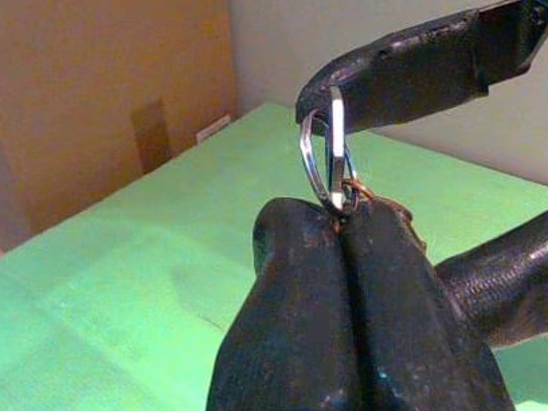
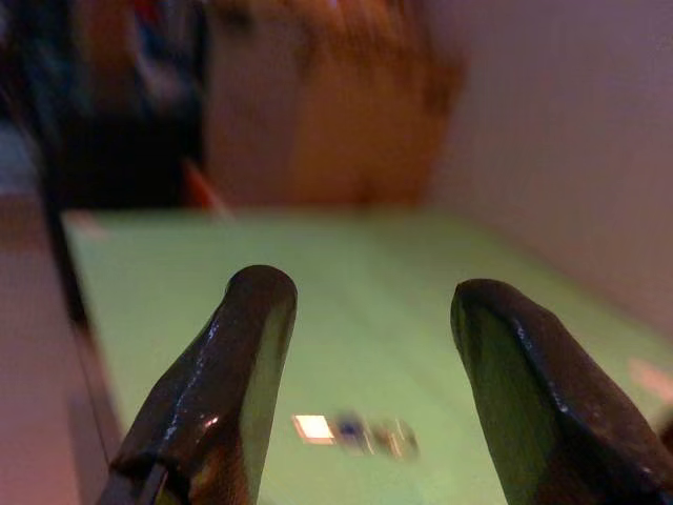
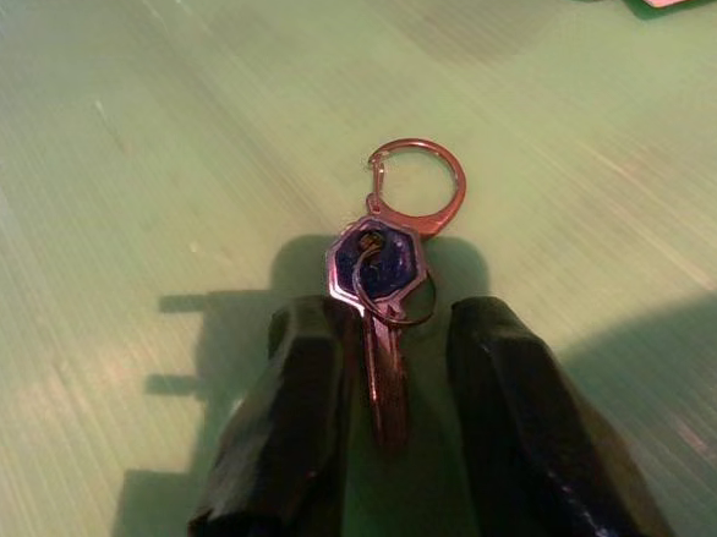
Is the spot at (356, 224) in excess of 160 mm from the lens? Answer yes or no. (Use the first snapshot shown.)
No.
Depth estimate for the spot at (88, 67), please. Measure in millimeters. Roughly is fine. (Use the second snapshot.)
942 mm, roughly.
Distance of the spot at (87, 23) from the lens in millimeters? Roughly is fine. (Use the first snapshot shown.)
It's 507 mm away.
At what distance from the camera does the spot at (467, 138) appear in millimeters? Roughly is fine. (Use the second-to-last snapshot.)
Approximately 768 mm.
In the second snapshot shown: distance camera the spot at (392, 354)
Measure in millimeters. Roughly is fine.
I'd say 377 mm.
